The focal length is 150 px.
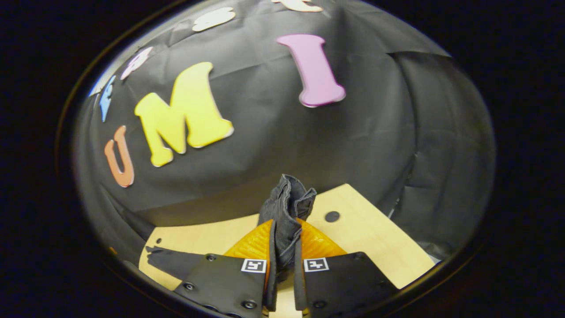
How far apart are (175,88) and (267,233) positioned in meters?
0.534

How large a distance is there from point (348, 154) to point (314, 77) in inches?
12.16

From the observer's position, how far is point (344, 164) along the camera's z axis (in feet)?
1.578

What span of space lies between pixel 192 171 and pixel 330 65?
0.605 metres

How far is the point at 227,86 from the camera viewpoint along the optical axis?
1.121 ft

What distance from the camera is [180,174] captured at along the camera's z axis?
1.362 feet

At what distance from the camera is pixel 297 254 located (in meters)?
0.075

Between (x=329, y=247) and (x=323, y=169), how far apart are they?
41.2 centimetres

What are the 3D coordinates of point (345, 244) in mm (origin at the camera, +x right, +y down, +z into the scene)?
(158, 233, 281)

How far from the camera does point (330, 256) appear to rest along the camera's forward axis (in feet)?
0.207

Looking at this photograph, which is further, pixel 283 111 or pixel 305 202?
pixel 283 111

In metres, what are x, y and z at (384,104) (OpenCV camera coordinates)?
(0.384, -0.252, 0.400)

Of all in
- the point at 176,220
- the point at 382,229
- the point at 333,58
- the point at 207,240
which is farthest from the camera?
the point at 176,220

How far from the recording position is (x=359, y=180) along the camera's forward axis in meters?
0.503

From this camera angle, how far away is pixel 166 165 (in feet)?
1.320

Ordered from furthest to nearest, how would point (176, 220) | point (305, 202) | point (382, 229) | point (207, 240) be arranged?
1. point (176, 220)
2. point (207, 240)
3. point (382, 229)
4. point (305, 202)

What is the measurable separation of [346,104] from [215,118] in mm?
412

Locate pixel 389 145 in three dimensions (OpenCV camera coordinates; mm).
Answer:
(425, -79, 451)

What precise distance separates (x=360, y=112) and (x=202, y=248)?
0.789 m

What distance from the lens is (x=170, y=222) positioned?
0.493m

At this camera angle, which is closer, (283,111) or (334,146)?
(283,111)

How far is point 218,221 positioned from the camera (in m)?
0.518

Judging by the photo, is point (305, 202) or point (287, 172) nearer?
point (305, 202)
